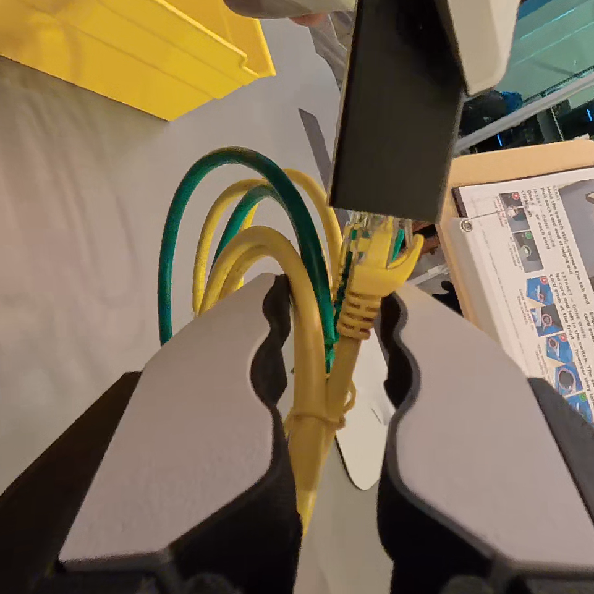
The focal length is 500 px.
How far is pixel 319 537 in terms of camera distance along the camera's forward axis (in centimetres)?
40.7

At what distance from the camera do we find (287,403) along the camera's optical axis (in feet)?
1.404

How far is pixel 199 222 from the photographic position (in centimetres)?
42.1

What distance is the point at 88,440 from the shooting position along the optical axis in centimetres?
8.0

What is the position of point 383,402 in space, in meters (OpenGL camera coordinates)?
(0.104, -0.125, -0.573)

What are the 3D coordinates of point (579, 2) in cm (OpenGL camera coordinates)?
(268.6, 277.5, -466.1)

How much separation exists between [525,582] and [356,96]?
0.282 feet

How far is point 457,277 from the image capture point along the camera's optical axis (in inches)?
17.74

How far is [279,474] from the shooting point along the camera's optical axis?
0.238 ft

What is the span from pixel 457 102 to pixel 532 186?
1.462 ft

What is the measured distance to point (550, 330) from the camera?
1.466 ft

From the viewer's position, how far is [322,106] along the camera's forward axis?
758mm

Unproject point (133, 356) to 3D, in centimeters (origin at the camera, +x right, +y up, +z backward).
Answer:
(-10.2, -3.9, -32.4)

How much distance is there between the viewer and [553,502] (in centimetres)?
6.6
